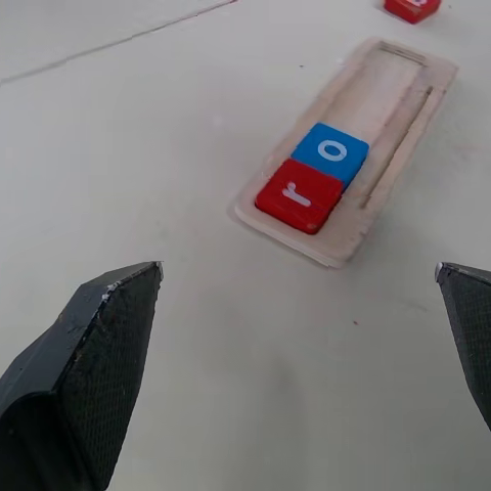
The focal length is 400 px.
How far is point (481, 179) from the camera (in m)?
0.200
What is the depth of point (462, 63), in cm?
25.1
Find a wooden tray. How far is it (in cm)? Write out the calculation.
Location: (387, 92)
Opposite edges: (301, 117), (400, 172)
Size in the image = sqrt((400 - 301)^2 + (172 - 117)^2) = 113 px
True size ≈ 6.0 cm
Depth = focal length * true size / size in the image = 400 * 6.0 / 113 = 21.2 cm
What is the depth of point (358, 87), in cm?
23.3
